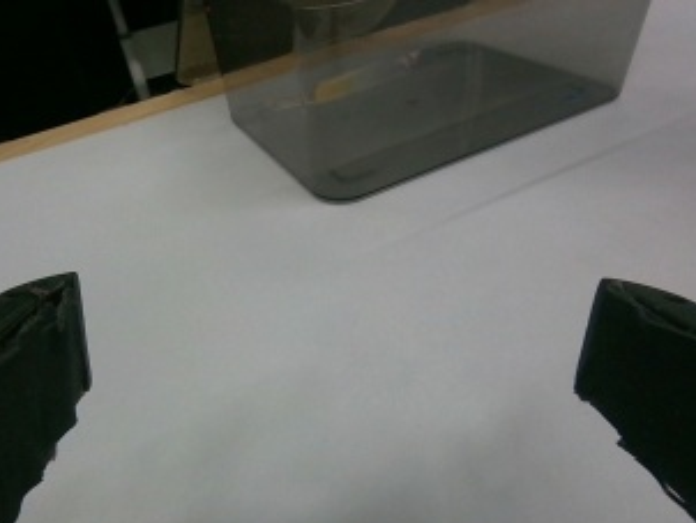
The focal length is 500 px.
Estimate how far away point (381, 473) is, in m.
0.157
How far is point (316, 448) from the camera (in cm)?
16.7
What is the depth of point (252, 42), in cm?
27.4
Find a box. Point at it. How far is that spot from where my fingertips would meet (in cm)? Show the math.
Where the fingertips would meet: pixel (328, 310), depth ≈ 11.4 cm
Box: pixel (379, 86), depth ≈ 23.7 cm
Ahead = object depth - fingertip depth = 23.7 - 11.4 = 12.3 cm
Right of the fingertips ≈ 3.5 cm
Down from the fingertips ≈ -9.8 cm
Straight-line distance = √(ahead² + right² + down²) = √(12.3² + 3.5² + (-9.8)²) = 16.1 cm
